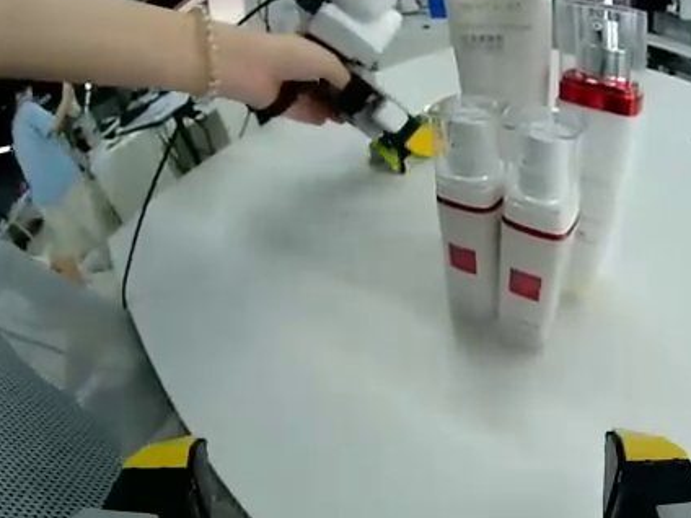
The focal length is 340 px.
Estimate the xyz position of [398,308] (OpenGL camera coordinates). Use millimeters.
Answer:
(33, -31, -214)

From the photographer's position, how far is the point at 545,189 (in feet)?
0.342

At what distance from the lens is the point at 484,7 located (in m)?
0.124

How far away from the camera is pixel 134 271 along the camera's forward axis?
381 millimetres

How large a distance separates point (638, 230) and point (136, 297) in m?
0.482

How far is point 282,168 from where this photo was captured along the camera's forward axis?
0.444m

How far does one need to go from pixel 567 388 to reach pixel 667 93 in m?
0.724

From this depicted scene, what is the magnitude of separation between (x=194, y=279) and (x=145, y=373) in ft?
0.335

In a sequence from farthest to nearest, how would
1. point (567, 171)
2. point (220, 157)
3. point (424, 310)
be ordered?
point (220, 157), point (424, 310), point (567, 171)

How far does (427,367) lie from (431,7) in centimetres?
298.8

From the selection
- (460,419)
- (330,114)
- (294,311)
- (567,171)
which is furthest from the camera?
(330,114)

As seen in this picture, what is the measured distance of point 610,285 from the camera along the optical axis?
6.77 inches

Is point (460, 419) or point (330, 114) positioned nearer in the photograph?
point (460, 419)

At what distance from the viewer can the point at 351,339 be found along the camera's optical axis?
206 mm

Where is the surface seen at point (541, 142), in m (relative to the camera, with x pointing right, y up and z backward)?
(0.062, 0.040, -0.096)

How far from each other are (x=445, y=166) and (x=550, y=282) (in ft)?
0.214

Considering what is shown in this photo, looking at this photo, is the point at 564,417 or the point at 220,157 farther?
the point at 220,157

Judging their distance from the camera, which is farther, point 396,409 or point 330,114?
point 330,114

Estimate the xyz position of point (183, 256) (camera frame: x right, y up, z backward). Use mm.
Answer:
(-182, 6, -356)

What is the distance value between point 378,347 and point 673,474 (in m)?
0.165

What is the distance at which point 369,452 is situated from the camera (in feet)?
0.494

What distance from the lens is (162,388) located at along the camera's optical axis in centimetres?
23.4

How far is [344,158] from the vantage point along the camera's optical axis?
1.332 feet
